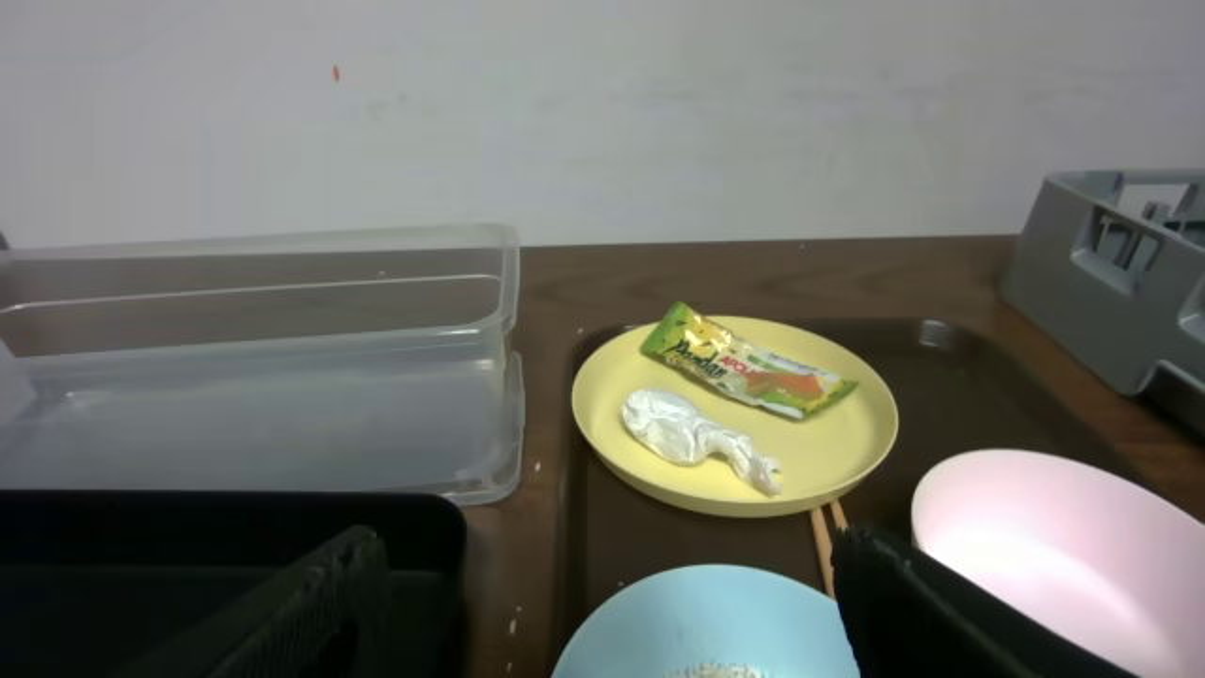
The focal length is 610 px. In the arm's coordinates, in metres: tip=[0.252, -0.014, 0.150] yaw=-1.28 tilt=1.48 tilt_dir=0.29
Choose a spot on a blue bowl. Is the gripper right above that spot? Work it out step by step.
Blue bowl: pixel (725, 614)
Spot straight below the gripper: below the image
Offset right in the image ≈ 0.051 m
Offset up in the image ≈ 0.094 m
Image right, in the arm's axes = (cos(yaw), sin(yaw)) = (cos(-1.28), sin(-1.28)) = (0.287, -0.958)
Image up, in the arm's axes = (-sin(yaw), cos(yaw)) = (0.958, 0.287)
Move = offset right * image right + offset up * image up = 0.051 * (0.287, -0.958) + 0.094 * (0.958, 0.287) = (0.105, -0.022) m
Goal = tip + move = (0.252, -0.014) + (0.105, -0.022) = (0.357, -0.036) m
Distance to move = sqrt(0.105^2 + (-0.022)^2) = 0.107 m
Lined up (within 0.02 m)? 0.107 >= 0.02, so no
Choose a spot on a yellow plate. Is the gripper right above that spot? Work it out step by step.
Yellow plate: pixel (831, 449)
Spot straight below the gripper: below the image
Offset right in the image ≈ 0.128 m
Offset up in the image ≈ 0.200 m
Image right, in the arm's axes = (cos(yaw), sin(yaw)) = (cos(-1.28), sin(-1.28)) = (0.287, -0.958)
Image up, in the arm's axes = (-sin(yaw), cos(yaw)) = (0.958, 0.287)
Move = offset right * image right + offset up * image up = 0.128 * (0.287, -0.958) + 0.200 * (0.958, 0.287) = (0.228, -0.065) m
Goal = tip + move = (0.252, -0.014) + (0.228, -0.065) = (0.480, -0.079) m
Distance to move = sqrt(0.228^2 + (-0.065)^2) = 0.237 m
Lined up (within 0.02 m)? 0.237 >= 0.02, so no
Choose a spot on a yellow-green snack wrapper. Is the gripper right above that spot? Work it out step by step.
Yellow-green snack wrapper: pixel (759, 377)
Spot straight below the gripper: below the image
Offset right in the image ≈ 0.098 m
Offset up in the image ≈ 0.258 m
Image right, in the arm's axes = (cos(yaw), sin(yaw)) = (cos(-1.28), sin(-1.28)) = (0.287, -0.958)
Image up, in the arm's axes = (-sin(yaw), cos(yaw)) = (0.958, 0.287)
Move = offset right * image right + offset up * image up = 0.098 * (0.287, -0.958) + 0.258 * (0.958, 0.287) = (0.275, -0.020) m
Goal = tip + move = (0.252, -0.014) + (0.275, -0.020) = (0.527, -0.034) m
Distance to move = sqrt(0.275^2 + (-0.020)^2) = 0.276 m
Lined up (within 0.02 m)? 0.276 >= 0.02, so no
